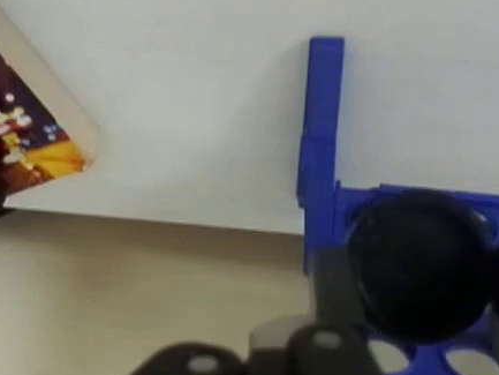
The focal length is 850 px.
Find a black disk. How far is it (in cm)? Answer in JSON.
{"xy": [418, 268], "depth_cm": 17.1}
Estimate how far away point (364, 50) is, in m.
0.37
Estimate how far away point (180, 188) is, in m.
0.43
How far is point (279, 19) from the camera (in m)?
0.36
